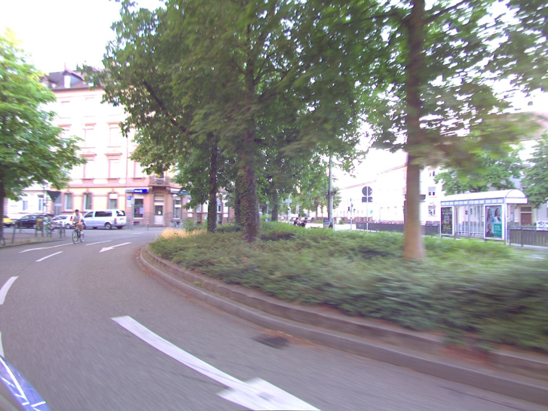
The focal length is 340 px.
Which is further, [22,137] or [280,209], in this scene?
[280,209]

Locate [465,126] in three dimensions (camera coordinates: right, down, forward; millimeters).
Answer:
(3594, -1434, 6317)

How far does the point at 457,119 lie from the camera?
5378mm

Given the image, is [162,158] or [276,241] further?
[162,158]

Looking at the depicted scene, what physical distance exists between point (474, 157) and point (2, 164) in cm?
1920

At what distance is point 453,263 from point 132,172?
3881 centimetres

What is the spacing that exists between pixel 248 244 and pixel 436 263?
5334 millimetres

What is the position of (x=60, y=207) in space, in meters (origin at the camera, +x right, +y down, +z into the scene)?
(-25.63, 0.25, 41.56)

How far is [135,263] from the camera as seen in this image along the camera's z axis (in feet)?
36.8

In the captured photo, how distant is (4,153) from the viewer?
16.6 m

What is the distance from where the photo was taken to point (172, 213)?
3951 cm

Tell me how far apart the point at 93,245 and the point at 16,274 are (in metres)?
8.97

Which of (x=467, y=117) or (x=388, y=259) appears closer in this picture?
(x=467, y=117)

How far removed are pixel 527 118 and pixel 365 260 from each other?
14.0 feet

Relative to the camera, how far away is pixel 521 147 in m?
6.32

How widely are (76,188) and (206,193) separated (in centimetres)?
2905

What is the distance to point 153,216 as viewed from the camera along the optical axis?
38.7 m

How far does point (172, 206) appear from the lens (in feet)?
130

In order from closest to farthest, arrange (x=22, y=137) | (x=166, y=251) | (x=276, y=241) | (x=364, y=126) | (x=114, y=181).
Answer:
1. (x=364, y=126)
2. (x=166, y=251)
3. (x=276, y=241)
4. (x=22, y=137)
5. (x=114, y=181)

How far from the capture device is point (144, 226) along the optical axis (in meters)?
38.3

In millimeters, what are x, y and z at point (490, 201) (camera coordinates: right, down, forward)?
(11829, -218, 18418)

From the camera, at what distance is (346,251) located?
8203 mm

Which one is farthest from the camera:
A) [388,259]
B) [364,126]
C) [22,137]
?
[22,137]
